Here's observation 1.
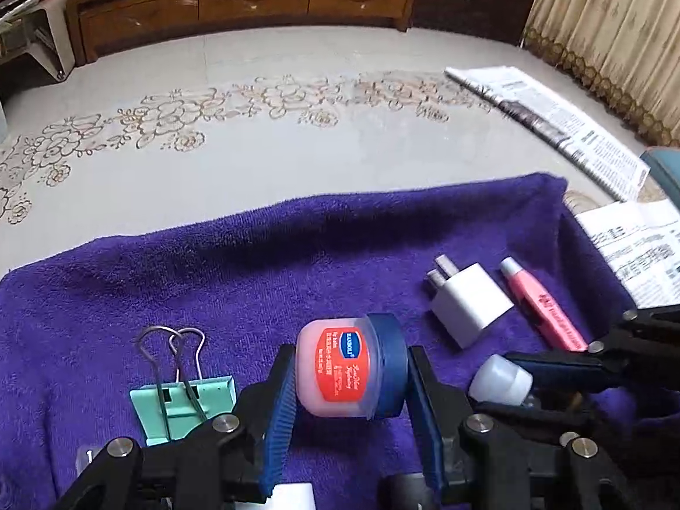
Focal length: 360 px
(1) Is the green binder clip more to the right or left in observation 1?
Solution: left
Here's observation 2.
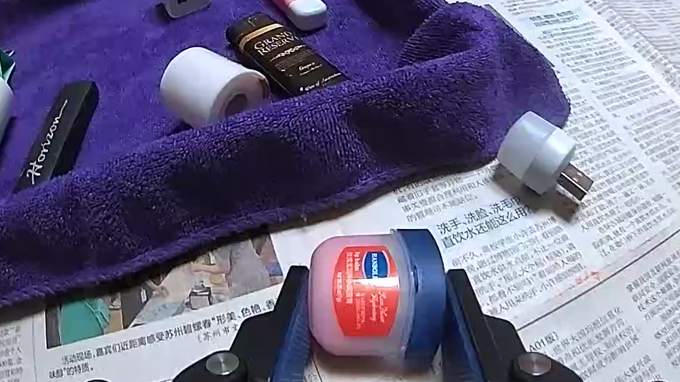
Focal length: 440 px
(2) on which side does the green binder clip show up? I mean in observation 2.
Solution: left
